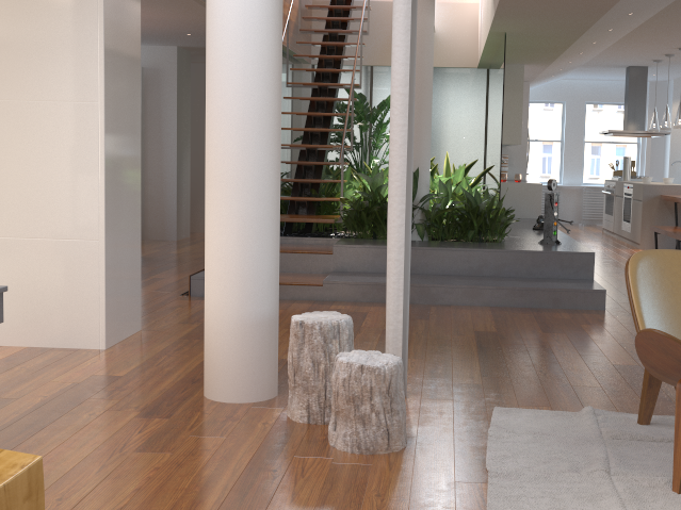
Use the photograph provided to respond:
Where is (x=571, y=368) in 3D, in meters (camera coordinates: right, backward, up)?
(1.21, -4.88, -0.60)

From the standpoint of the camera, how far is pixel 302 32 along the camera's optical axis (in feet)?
35.7

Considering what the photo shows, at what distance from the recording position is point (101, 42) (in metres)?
5.04

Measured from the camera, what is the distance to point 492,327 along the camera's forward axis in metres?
6.07

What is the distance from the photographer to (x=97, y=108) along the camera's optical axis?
16.7 ft

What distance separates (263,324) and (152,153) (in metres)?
7.92

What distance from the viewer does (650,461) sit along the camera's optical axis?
3.35 m

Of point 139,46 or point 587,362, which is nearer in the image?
point 587,362

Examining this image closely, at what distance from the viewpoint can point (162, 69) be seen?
11.5 metres

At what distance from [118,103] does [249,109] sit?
5.09 ft

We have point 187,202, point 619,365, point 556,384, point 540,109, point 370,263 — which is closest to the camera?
point 556,384

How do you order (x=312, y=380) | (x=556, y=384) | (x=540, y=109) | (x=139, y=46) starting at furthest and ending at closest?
(x=540, y=109) > (x=139, y=46) > (x=556, y=384) > (x=312, y=380)

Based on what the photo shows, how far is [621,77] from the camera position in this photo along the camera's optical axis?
15518mm

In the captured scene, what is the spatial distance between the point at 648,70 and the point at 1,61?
37.5 ft

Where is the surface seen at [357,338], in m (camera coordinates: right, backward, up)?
(0.10, -5.64, -0.50)

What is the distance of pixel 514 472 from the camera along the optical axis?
321 centimetres

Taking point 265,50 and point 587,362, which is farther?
point 587,362

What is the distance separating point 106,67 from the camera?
16.7 ft

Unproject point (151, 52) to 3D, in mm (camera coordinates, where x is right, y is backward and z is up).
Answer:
(-2261, -11531, 2436)

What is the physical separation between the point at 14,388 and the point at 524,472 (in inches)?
93.9

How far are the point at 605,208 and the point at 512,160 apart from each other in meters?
1.71

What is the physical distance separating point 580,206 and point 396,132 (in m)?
13.1

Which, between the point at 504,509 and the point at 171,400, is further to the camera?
the point at 171,400
